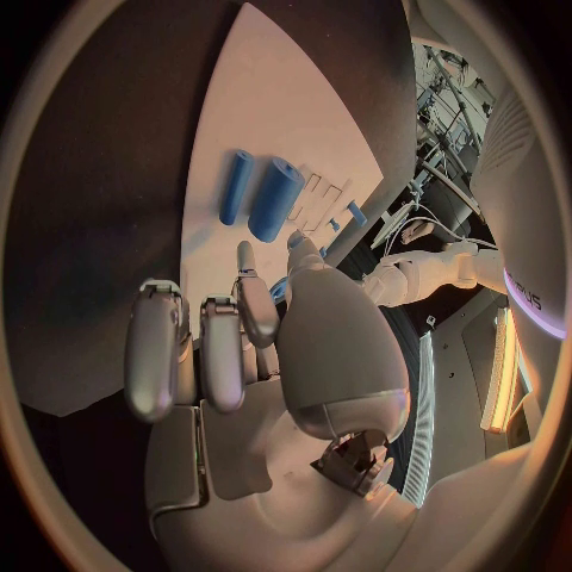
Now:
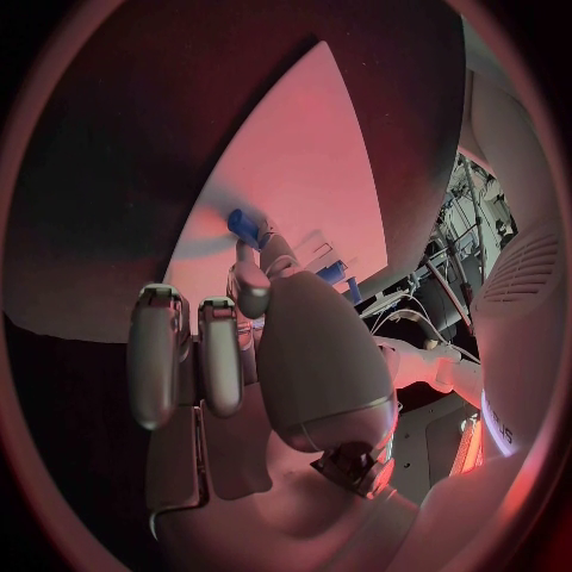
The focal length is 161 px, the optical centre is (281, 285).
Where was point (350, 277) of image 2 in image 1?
[350, 201]
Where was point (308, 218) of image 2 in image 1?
[289, 159]
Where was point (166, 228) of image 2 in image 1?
[167, 229]
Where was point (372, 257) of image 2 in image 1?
[365, 175]
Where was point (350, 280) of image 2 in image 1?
[351, 205]
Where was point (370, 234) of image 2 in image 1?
[354, 151]
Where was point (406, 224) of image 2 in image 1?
[388, 130]
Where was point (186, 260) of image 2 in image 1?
[194, 250]
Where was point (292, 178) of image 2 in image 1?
[262, 128]
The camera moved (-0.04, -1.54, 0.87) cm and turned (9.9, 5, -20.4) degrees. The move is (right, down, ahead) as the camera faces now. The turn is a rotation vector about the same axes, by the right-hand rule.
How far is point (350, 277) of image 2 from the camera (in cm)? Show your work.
In image 1: (350, 201)
Lens distortion: too large to triangulate
Depth ≈ 29.8 cm
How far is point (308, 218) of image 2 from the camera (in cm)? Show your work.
In image 1: (289, 159)
Lens distortion: too large to triangulate
Depth ≈ 13.9 cm
